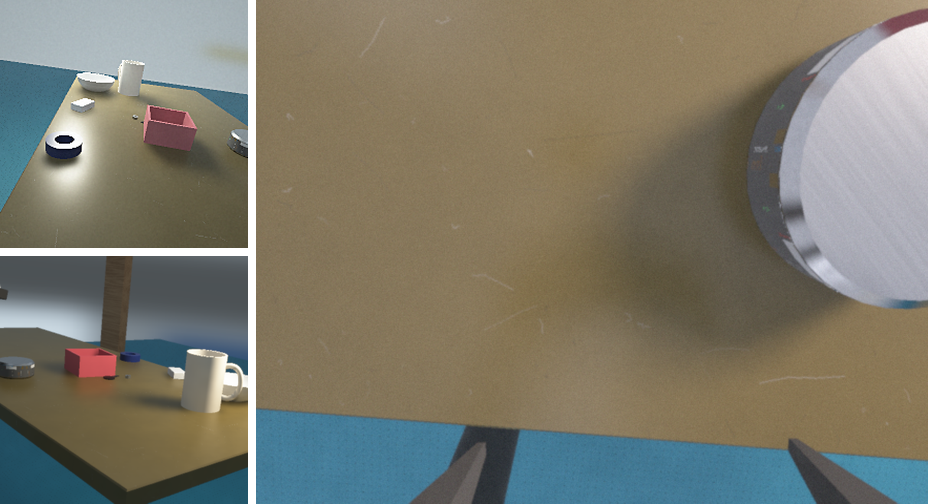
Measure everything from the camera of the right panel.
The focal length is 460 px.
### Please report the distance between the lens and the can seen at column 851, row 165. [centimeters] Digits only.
12.7

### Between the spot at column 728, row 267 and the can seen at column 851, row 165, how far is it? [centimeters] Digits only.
5.5

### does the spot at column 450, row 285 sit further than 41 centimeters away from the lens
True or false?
false

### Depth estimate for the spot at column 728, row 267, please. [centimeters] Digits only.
16.8

